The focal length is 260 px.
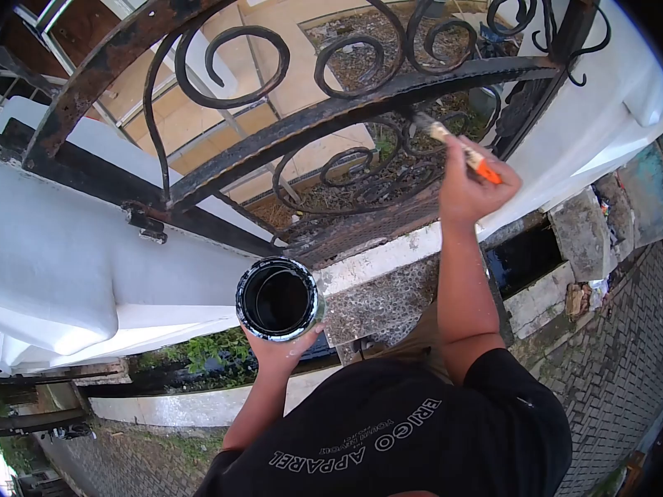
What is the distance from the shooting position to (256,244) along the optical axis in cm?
64.6

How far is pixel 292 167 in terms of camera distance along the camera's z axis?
48.78 inches

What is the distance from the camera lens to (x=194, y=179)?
0.319 meters

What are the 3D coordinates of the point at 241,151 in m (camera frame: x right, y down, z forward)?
(-0.119, -0.133, 0.311)

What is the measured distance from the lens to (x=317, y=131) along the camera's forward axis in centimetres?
31.2

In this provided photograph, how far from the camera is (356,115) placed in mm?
312

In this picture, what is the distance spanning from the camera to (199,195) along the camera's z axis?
32.9 centimetres

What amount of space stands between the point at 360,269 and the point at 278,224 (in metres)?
0.437

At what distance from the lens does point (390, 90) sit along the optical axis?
290 mm

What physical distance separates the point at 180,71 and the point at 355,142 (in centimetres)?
115.2

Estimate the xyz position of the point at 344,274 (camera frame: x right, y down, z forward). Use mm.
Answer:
(59, 120, 1188)

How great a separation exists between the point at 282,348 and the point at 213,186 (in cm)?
24.7

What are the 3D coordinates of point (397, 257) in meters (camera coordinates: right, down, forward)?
(0.307, 0.040, 1.162)

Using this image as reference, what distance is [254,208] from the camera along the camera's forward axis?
4.244 feet

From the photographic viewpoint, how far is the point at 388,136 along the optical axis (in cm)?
123.1

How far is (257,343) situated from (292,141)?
0.276 meters
